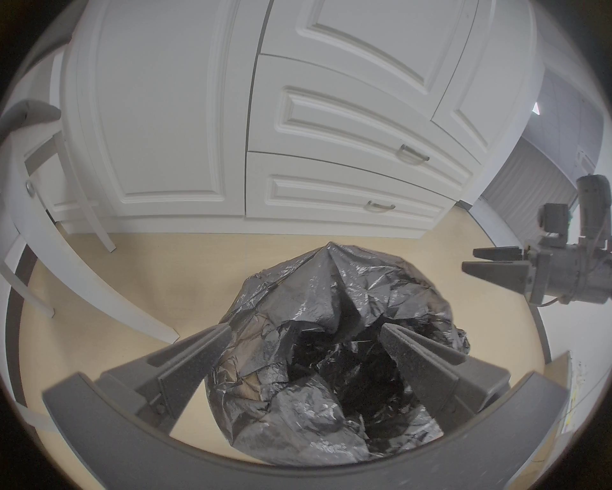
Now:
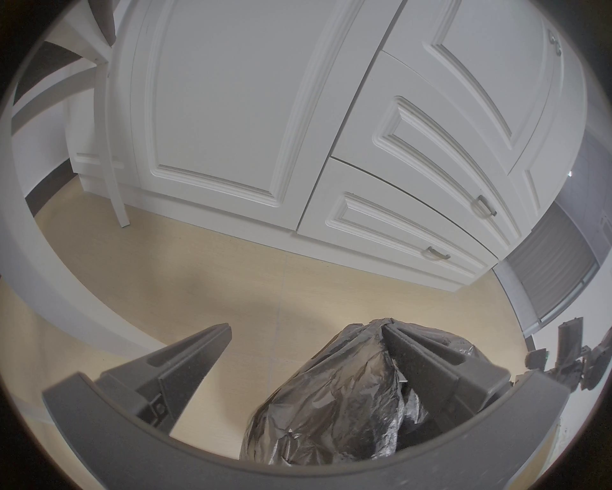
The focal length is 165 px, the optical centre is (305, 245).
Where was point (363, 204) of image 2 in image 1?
[290, 180]
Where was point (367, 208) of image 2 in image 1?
[295, 182]
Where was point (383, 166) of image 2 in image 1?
[294, 145]
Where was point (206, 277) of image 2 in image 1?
[185, 270]
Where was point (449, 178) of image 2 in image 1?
[362, 138]
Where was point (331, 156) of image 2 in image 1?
[248, 151]
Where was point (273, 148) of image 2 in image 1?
[204, 158]
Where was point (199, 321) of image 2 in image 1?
[186, 304]
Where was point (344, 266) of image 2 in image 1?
[299, 235]
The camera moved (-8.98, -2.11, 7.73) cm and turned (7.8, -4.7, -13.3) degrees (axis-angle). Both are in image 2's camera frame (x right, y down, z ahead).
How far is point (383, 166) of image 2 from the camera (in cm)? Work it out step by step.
Match in image 1: (294, 145)
Lens distortion: too large to triangulate
Estimated depth ≈ 25.2 cm
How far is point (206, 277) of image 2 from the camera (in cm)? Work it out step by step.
Match in image 1: (185, 270)
Lens distortion: too large to triangulate
Estimated depth ≈ 31.4 cm
